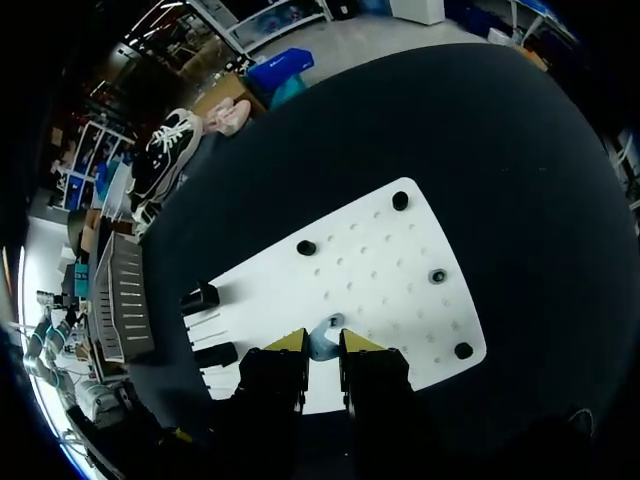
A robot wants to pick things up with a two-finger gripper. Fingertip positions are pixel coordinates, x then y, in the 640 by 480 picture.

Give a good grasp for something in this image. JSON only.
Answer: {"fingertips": [[214, 335], [229, 374]]}

